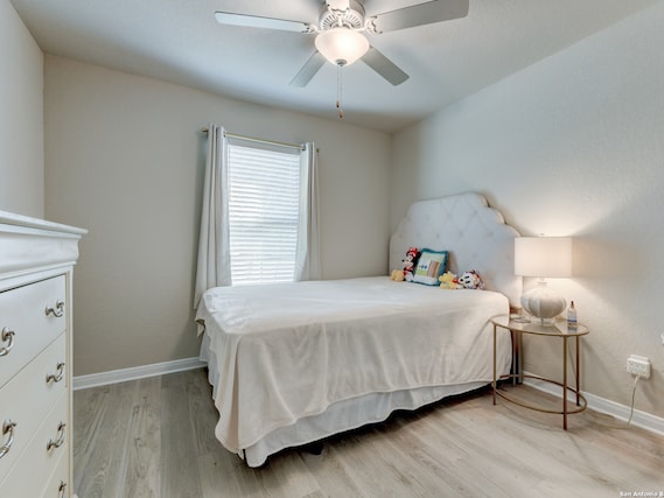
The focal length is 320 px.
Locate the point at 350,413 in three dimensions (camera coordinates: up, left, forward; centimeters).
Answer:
(-92, -11, 180)

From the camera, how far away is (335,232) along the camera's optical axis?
366 cm

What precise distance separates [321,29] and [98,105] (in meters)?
1.94

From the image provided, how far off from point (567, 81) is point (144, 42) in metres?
2.97

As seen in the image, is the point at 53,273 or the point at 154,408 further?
the point at 154,408

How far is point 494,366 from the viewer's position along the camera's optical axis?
2196 mm

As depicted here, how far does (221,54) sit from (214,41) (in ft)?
0.51

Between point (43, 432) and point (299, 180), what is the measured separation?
2808mm

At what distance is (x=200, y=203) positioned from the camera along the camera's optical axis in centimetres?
296

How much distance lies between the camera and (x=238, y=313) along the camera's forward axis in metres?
1.84

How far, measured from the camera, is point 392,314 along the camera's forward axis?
1.93 meters

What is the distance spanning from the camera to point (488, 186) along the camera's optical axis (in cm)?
277

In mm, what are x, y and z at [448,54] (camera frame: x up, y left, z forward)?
(1415, -852, 2298)

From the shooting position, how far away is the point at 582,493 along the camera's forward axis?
135 cm

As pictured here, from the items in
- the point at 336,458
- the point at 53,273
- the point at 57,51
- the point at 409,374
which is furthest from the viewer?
the point at 57,51

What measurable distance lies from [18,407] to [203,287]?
214 centimetres

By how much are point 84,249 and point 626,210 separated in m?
3.80

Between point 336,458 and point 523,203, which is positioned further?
point 523,203

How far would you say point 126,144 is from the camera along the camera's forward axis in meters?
2.70

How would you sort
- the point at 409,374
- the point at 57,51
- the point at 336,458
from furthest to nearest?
the point at 57,51
the point at 409,374
the point at 336,458

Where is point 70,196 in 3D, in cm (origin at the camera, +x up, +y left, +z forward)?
(40, 198, 254)

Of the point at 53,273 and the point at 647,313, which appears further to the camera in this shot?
the point at 647,313

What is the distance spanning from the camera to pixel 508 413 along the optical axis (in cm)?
204
